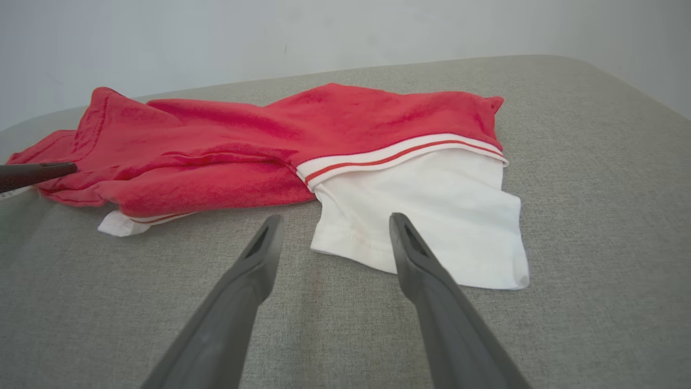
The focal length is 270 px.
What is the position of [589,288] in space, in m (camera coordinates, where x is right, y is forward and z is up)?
(0.139, 0.145, -0.042)

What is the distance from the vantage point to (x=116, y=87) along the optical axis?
61.2cm

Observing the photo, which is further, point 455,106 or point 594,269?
point 455,106

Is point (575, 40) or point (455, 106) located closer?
point (455, 106)

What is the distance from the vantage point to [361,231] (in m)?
0.17

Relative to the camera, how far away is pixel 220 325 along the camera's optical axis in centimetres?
6.5

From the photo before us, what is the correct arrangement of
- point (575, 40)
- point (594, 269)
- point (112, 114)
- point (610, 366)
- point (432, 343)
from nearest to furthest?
point (432, 343)
point (610, 366)
point (594, 269)
point (112, 114)
point (575, 40)

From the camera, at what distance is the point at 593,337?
0.430 ft

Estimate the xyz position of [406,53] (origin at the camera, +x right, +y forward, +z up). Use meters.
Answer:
(0.131, 0.561, 0.350)

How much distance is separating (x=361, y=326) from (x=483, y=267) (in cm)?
8.0

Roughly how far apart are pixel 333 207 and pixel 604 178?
0.676 feet

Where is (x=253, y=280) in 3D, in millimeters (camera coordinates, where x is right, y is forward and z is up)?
(-29, 82, -20)

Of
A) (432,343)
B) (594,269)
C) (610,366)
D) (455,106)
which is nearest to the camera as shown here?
(432,343)

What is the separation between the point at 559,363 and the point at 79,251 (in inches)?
12.75

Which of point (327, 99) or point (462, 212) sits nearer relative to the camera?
point (462, 212)

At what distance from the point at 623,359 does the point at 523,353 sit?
5.1 cm

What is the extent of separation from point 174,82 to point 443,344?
773 millimetres

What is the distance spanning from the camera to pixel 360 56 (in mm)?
567

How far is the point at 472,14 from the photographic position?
1.668 ft

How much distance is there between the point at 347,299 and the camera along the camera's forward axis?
15.5 centimetres

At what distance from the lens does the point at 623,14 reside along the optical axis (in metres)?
0.49

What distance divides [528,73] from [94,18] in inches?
32.07

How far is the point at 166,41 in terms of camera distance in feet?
1.80
